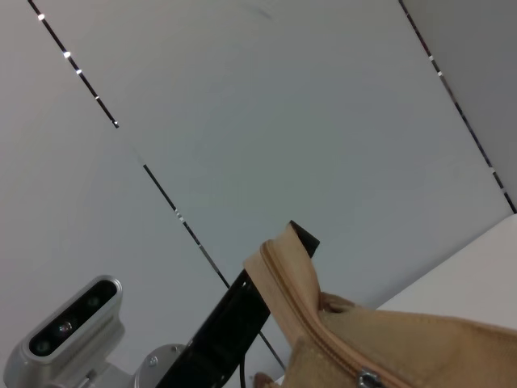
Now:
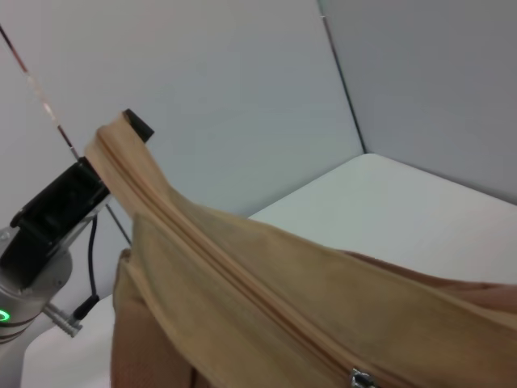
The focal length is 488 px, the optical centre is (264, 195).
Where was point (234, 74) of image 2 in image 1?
[353, 149]
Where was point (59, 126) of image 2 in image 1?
[187, 226]
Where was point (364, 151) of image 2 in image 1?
[514, 211]
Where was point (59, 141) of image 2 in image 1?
[188, 241]
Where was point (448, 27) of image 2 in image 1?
out of view
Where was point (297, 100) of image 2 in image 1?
[426, 165]
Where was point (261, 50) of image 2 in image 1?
[378, 120]
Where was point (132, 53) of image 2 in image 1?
[250, 145]
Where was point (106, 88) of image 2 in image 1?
[227, 183]
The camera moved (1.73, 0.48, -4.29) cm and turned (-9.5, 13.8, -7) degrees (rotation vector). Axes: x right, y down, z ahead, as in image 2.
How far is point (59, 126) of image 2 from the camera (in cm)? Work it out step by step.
Match in image 1: (187, 226)
Lens distortion: small
Corrected for the turn = (187, 226) rotated by (9.5, -13.8, 7) degrees = (60, 126)
Parallax in x = 60 - 59 = 1 px, too small to triangulate
Depth by eye ≈ 66.6 cm
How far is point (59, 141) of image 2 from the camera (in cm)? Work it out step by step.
Match in image 1: (188, 241)
Lens distortion: small
Corrected for the turn = (188, 241) rotated by (9.5, -13.8, 7) degrees = (60, 142)
Parallax in x = 60 - 59 = 1 px, too small to triangulate
Depth by eye ≈ 67.2 cm
